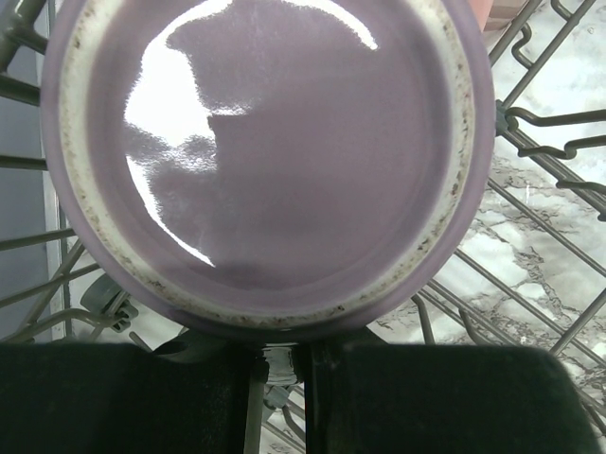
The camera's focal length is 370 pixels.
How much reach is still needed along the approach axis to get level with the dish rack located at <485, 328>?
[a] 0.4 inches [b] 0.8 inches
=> b
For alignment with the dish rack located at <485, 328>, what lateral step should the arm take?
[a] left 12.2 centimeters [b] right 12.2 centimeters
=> b
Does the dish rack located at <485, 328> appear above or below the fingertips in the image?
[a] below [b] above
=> a
